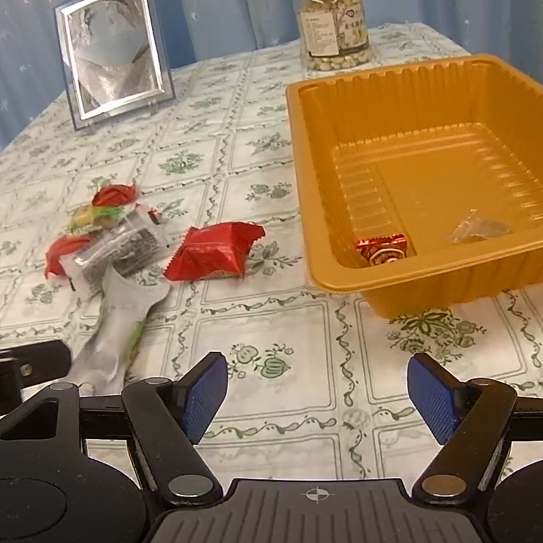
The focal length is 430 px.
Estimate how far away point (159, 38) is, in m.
0.549
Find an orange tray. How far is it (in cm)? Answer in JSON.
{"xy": [405, 148], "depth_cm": 38.3}
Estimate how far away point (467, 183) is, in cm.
33.2
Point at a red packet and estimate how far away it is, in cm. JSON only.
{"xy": [216, 250], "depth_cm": 27.5}
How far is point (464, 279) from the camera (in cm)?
21.4
